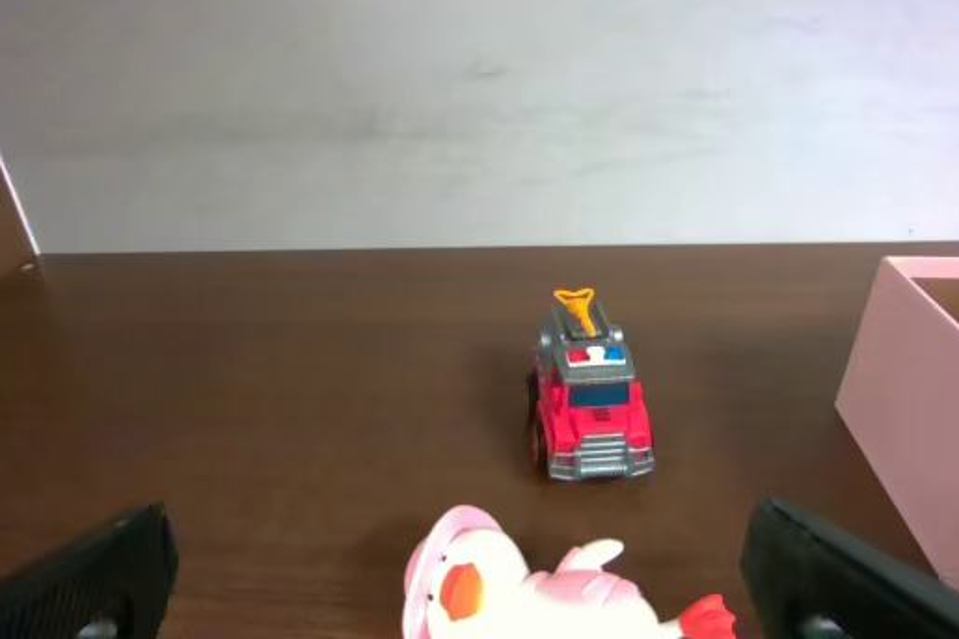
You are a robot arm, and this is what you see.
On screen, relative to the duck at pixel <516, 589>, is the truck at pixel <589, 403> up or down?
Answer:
Up.
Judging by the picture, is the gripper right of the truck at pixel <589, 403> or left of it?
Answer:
Left.
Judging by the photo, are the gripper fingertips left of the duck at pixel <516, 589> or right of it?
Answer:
Left.
